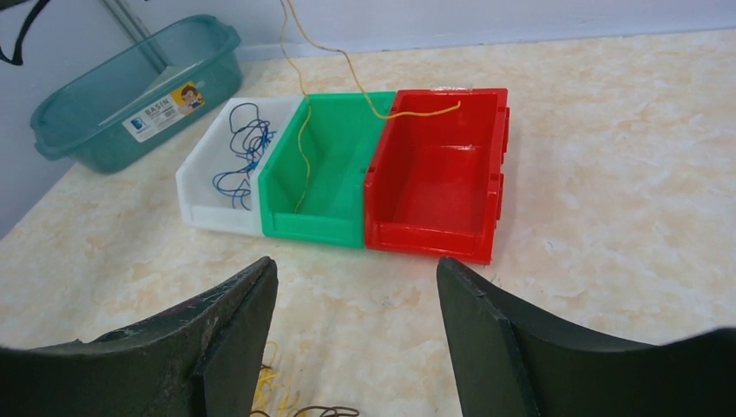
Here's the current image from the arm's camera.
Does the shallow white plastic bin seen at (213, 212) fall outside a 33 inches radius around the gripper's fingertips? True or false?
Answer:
False.
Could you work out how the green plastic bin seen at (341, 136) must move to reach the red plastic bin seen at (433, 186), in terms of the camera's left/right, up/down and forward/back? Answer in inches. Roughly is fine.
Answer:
right by 4, then down by 3, then back by 3
